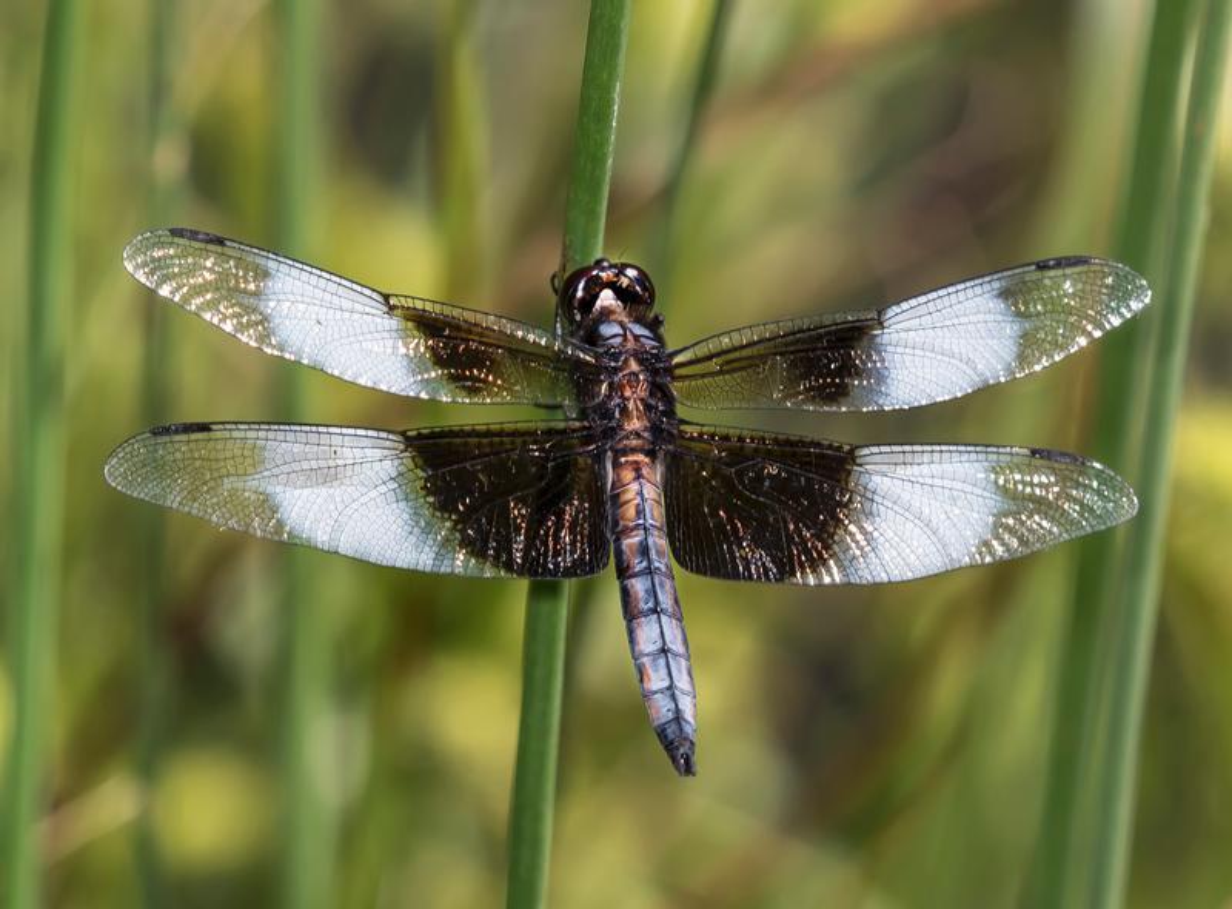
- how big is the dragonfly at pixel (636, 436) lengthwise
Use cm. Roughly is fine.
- Approximately 7cm.
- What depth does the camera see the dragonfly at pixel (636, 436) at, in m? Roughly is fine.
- It's about 0.16m away.
